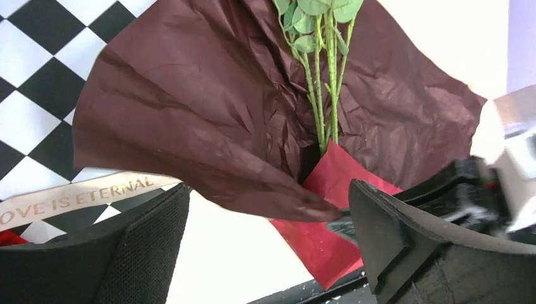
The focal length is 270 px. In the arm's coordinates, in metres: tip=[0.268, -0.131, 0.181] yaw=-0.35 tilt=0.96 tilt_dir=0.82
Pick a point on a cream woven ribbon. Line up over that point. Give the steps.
Cream woven ribbon: pixel (36, 206)
Going straight down, the gripper lands at: (211, 171)
Error right in the image ≈ -0.132 m
Error up in the image ≈ -0.025 m
Image right, in the arm's axes = (cos(yaw), sin(yaw)) = (cos(-0.35), sin(-0.35)) = (0.939, -0.343)
Image up, in the arm's axes = (-sin(yaw), cos(yaw)) = (0.343, 0.939)
Move = error right × image right + error up × image up = -0.132 × (0.939, -0.343) + (-0.025) × (0.343, 0.939) = (-0.133, 0.022) m
Goal = tip + move = (0.268, -0.131) + (-0.133, 0.022) = (0.135, -0.109) m
Distance to move = √((-0.133)² + 0.022²) = 0.135 m
Lined up before moving (within 0.02 m)? 0.135 ≥ 0.02, so no
